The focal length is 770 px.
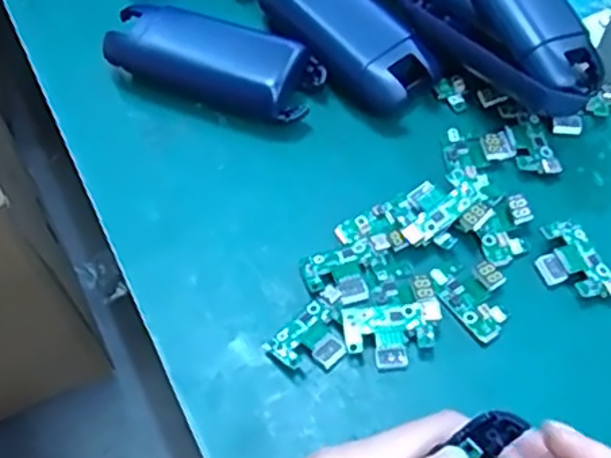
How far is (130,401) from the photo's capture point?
1092mm

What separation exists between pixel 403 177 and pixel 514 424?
15.7cm

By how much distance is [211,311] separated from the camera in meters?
0.344

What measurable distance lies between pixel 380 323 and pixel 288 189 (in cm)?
8.4

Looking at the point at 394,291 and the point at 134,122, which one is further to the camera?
the point at 134,122

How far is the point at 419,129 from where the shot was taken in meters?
0.387

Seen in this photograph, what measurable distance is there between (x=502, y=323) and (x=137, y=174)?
189mm

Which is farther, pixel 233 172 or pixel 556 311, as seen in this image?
pixel 233 172

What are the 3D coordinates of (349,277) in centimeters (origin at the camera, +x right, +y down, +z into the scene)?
(1.9, 2.2, 34.1)

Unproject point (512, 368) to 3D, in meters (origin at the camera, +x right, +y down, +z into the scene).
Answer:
(0.086, 0.058, 0.323)

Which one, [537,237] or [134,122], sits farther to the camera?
[134,122]

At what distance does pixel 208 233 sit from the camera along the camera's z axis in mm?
366

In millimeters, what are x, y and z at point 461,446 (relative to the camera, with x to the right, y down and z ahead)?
(48, 67, 237)

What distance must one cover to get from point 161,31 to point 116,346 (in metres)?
0.800

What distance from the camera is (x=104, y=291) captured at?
3.835 feet

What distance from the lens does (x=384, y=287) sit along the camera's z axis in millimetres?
342

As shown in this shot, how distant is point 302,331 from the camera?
0.329 meters

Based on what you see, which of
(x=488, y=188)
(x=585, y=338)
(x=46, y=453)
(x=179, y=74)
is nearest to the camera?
(x=585, y=338)

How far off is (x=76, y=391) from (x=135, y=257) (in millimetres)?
822

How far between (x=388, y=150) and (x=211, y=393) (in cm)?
14.5

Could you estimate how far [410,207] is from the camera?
0.356 metres

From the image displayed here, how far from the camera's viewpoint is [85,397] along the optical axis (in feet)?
3.611

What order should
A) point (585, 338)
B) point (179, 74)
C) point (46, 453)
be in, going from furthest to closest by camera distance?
point (46, 453) → point (179, 74) → point (585, 338)
